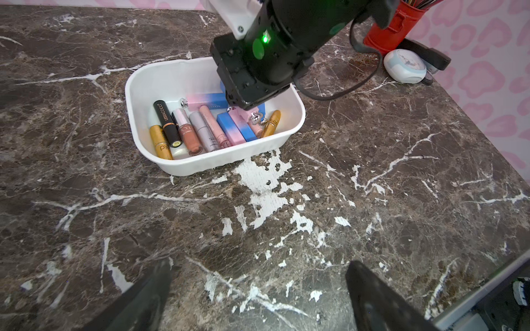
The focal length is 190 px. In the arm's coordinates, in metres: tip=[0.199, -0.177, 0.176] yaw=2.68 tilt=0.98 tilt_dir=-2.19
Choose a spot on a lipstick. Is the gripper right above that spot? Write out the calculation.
Lipstick: at (161, 107)
Going straight down, the gripper lands at: (231, 270)
Offset right in the picture ≈ -0.129 m
Offset up in the picture ≈ 0.217 m
Picture right, in the arm's axes = (cos(yaw), sin(yaw)) = (cos(2.68), sin(2.68)) = (-0.895, 0.445)
Picture up, in the arm's axes = (-sin(yaw), cos(yaw)) = (-0.445, -0.895)
Move = offset right × picture right + offset up × picture up = -0.129 × (-0.895, 0.445) + 0.217 × (-0.445, -0.895) = (0.019, -0.252) m
Target = tip + move = (0.199, -0.177) + (0.019, -0.252) = (0.218, -0.429) m
Length of the move = √(0.019² + (-0.252)²) = 0.253 m
Lined up (within 0.02 m)? 0.253 ≥ 0.02, so no
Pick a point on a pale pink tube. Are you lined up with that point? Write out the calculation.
Pale pink tube: at (216, 129)
Going straight down, the gripper lands at: (231, 270)
Offset right in the picture ≈ -0.040 m
Offset up in the picture ≈ 0.192 m
Picture right, in the arm's axes = (cos(yaw), sin(yaw)) = (cos(2.68), sin(2.68)) = (-0.895, 0.445)
Picture up, in the arm's axes = (-sin(yaw), cos(yaw)) = (-0.445, -0.895)
Move = offset right × picture right + offset up × picture up = -0.040 × (-0.895, 0.445) + 0.192 × (-0.445, -0.895) = (-0.050, -0.190) m
Target = tip + move = (0.199, -0.177) + (-0.050, -0.190) = (0.149, -0.367) m
Length of the move = √((-0.050)² + (-0.190)²) = 0.196 m
Lined up (within 0.02 m)? 0.196 ≥ 0.02, so no
